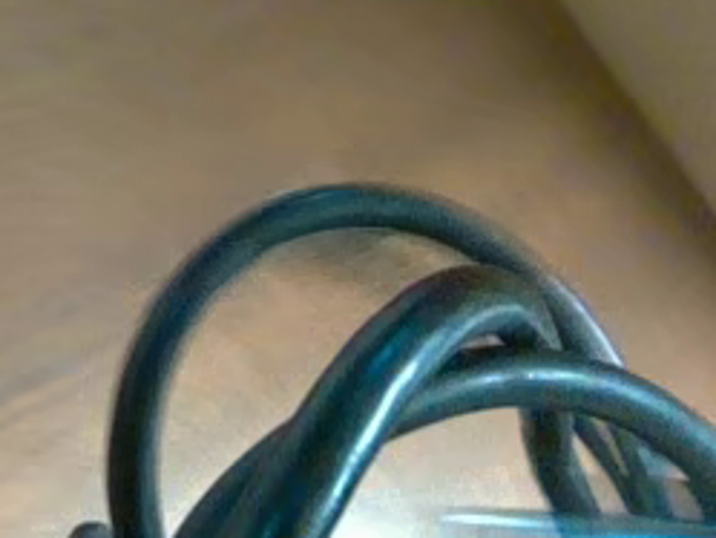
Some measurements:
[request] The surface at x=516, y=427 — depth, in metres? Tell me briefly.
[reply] 0.563 m from the camera.
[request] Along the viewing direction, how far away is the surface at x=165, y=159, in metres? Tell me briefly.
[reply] Estimated at 0.474 m.
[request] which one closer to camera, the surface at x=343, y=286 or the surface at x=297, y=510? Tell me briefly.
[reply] Closer: the surface at x=297, y=510
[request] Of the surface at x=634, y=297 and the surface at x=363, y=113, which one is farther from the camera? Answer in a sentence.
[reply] My answer is the surface at x=634, y=297.
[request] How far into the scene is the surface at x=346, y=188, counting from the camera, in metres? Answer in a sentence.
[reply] It's roughly 0.549 m from the lens.
